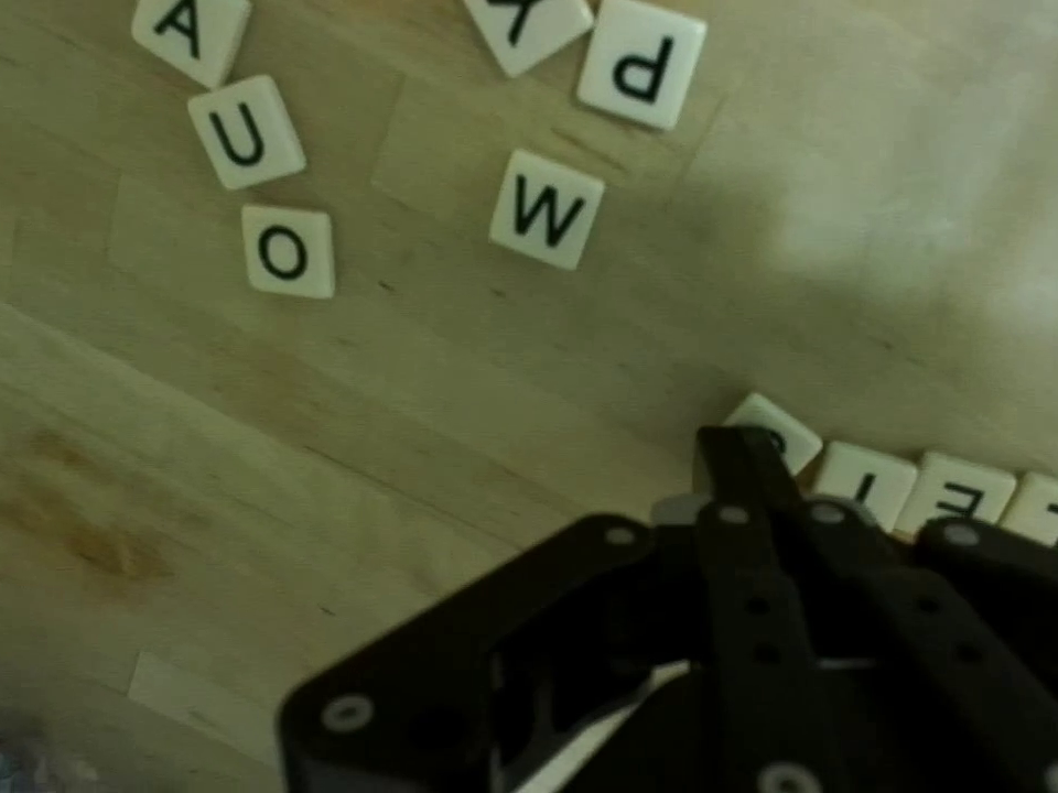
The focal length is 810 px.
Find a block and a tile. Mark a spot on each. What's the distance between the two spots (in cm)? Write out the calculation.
Block: at (647, 40), depth: about 14.0 cm
Tile: at (549, 196), depth: about 15.5 cm
Gap across the image: about 2.9 cm
Depth gap = 15.5 - 14.0 = 1.5 cm
Straight-line distance = sqrt(gap across the image^2 + depth gap^2) = sqrt(2.9^2 + 1.5^2) = 3.3 cm
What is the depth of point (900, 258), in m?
0.152
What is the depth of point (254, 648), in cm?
23.2
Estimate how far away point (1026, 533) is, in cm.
16.9
